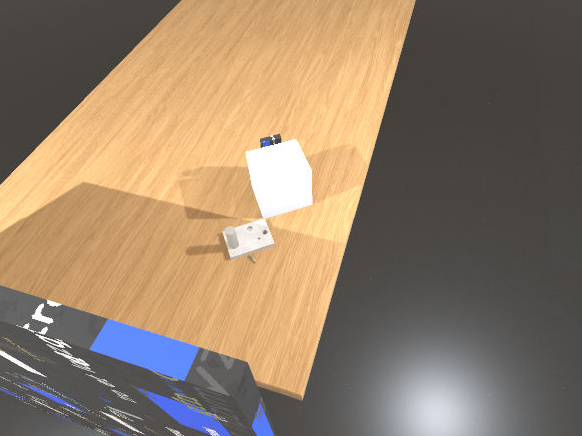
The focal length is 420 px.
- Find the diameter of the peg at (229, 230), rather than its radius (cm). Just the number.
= 2.0
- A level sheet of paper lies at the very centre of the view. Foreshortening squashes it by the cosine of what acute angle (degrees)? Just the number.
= 36
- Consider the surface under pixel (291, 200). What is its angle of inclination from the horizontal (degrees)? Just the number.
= 90
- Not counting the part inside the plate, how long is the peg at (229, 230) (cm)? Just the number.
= 5.3
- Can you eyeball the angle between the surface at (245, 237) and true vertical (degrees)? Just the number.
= 90
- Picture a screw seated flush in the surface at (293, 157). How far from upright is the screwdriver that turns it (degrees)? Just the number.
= 0
